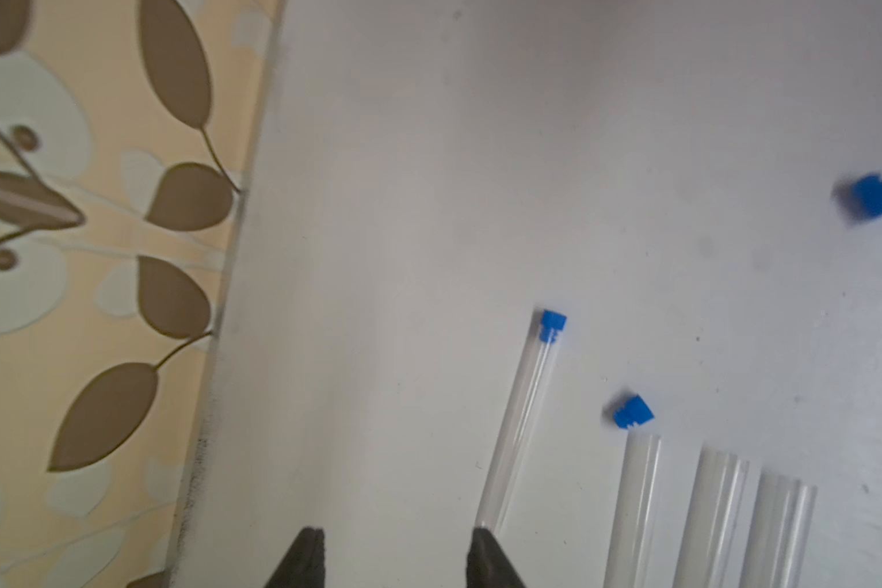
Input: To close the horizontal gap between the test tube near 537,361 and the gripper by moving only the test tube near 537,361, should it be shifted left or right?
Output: Left.
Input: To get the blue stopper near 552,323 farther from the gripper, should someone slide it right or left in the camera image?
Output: Right.
